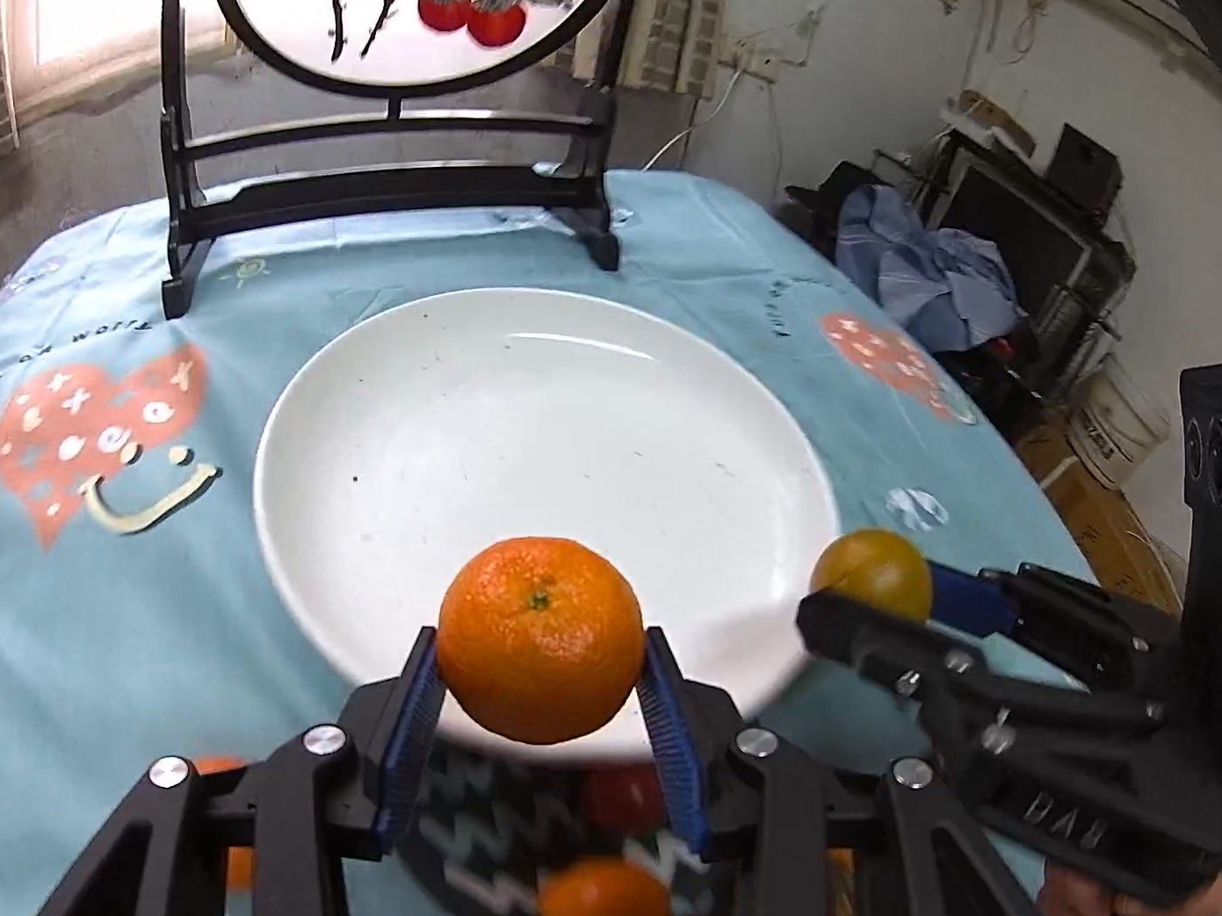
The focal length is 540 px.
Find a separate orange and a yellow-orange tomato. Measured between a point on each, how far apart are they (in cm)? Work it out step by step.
Separate orange: pixel (540, 639), depth ≈ 9.9 cm
Yellow-orange tomato: pixel (604, 909), depth ≈ 12.2 cm
Difference across the image ≈ 9.3 cm
Depth difference = 12.2 - 9.9 = 2.3 cm
Distance = √(difference across the image² + depth difference²) = √(9.3² + 2.3²) = 9.6 cm
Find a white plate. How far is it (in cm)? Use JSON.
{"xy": [462, 421], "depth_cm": 26.7}
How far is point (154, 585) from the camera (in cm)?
18.4
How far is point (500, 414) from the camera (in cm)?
27.4
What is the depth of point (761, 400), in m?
0.275
